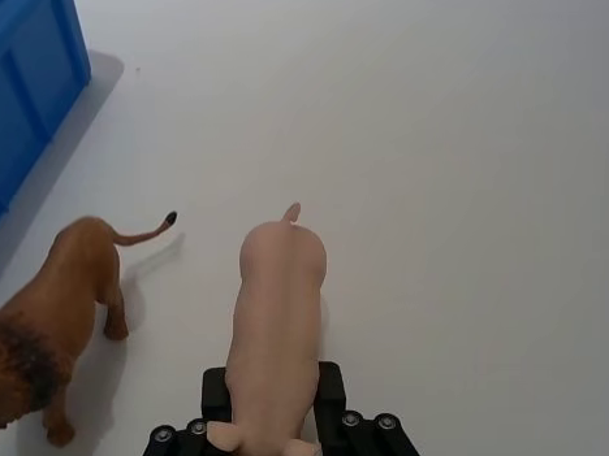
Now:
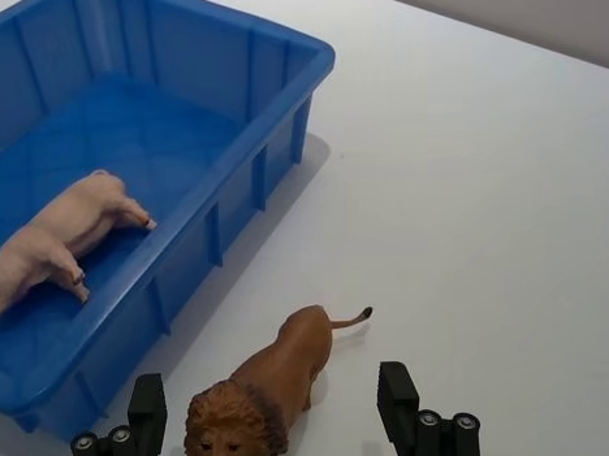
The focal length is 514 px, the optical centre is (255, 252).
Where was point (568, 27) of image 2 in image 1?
out of view
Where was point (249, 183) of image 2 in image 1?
[13, 111]
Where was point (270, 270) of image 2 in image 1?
[67, 204]
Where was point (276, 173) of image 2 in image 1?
[57, 99]
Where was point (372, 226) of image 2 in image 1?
[178, 134]
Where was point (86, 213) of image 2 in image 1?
out of view
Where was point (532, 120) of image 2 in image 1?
out of view
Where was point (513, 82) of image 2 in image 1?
out of view
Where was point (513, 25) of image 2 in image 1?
out of view
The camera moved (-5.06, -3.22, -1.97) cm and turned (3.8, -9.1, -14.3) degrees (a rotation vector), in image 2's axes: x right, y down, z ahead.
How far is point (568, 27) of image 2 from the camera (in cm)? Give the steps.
In image 1: out of view, so can't triangulate
Depth ~ 41.2 cm
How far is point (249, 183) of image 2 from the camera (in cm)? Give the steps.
In image 1: (13, 111)
Lens distortion: small
Corrected for the turn = (13, 111) rotated by (-3.8, 9.1, 14.3) degrees = (143, 112)
Disparity in x = 143 - 249 = -106 px
Pixels from centre = 143 - 255 = -112 px
Depth = (focal length * move right - pixels from centre * move ahead) / disparity = (514 * (-5.06) - (-112) * (-1.97)) / (-106) = (-2600.84 - 220.64) / (-106) = -2821.48 / (-106) = 26.6 cm
